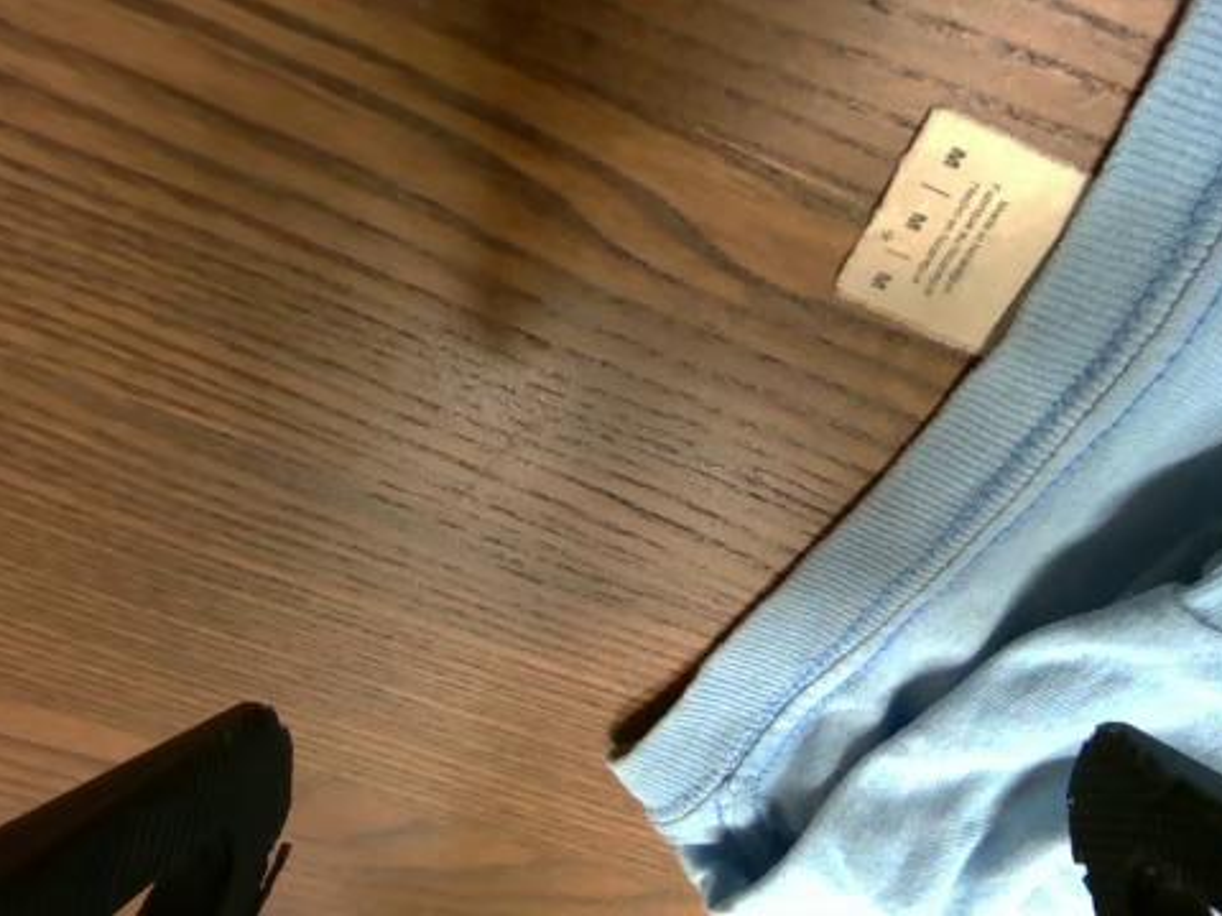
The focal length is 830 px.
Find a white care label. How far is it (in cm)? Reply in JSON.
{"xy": [980, 197], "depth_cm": 10.4}
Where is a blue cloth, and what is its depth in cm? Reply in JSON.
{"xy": [1169, 544], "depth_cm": 12.9}
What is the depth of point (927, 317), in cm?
11.4
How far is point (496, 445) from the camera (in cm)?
13.0
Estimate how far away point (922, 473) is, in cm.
12.8
